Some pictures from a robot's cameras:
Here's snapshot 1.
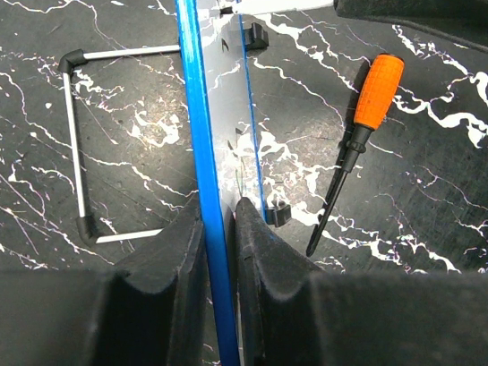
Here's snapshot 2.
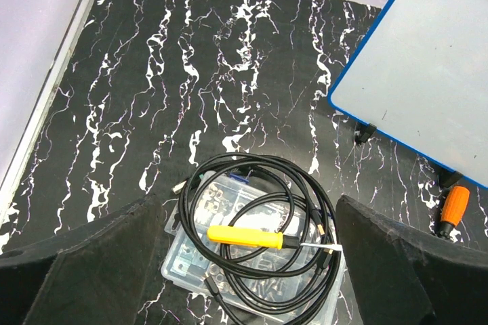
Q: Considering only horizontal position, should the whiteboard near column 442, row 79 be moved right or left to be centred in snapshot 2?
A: left
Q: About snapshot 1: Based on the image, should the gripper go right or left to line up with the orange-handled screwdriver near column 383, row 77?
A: right
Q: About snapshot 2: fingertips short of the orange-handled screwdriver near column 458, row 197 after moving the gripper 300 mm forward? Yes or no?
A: No
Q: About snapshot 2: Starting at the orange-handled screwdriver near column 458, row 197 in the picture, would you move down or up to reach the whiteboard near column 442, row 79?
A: up
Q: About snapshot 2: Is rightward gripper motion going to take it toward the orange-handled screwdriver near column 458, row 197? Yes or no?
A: Yes
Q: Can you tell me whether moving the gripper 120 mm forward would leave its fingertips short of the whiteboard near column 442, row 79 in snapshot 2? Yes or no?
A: Yes
